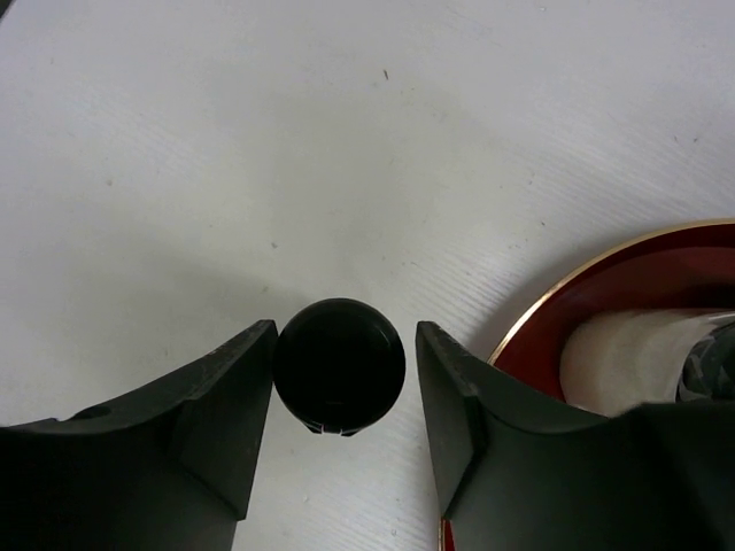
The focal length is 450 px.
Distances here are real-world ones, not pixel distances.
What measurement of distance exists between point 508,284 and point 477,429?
176mm

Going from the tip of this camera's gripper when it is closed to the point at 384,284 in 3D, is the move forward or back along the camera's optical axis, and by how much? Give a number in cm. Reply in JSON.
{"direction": "forward", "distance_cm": 9.2}

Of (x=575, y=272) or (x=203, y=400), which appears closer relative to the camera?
(x=203, y=400)

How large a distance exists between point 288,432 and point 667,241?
0.717ft

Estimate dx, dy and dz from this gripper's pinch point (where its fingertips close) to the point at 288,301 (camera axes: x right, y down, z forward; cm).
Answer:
(-3.3, -0.6, 9.1)

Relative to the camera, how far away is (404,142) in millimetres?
246

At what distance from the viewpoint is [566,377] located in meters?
0.224

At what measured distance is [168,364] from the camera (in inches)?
9.40

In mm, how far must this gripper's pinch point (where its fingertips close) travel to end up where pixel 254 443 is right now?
45

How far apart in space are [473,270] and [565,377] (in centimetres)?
7.1

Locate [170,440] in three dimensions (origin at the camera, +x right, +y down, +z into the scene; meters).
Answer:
(-0.030, 0.026, 0.072)

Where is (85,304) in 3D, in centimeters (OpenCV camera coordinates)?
(-14.8, 1.2, 24.1)

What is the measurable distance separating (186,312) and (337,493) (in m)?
0.125

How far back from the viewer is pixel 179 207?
244mm

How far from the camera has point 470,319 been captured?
0.788 ft

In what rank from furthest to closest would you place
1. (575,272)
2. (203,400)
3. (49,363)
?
(49,363) > (575,272) > (203,400)

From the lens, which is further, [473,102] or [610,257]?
[473,102]

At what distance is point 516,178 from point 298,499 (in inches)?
8.22

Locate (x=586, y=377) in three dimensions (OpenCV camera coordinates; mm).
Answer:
(104, 44, 204)

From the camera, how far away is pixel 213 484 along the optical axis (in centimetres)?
9.1

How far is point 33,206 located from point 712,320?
0.320 metres

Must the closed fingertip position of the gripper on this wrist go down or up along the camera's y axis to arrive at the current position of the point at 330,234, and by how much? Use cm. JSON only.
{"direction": "up", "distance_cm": 4.2}

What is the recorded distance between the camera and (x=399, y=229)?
24.3 cm

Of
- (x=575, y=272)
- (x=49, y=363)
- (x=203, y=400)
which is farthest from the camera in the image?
(x=49, y=363)

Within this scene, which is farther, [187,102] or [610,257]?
[187,102]

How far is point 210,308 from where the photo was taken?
9.47 inches

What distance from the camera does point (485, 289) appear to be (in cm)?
24.1
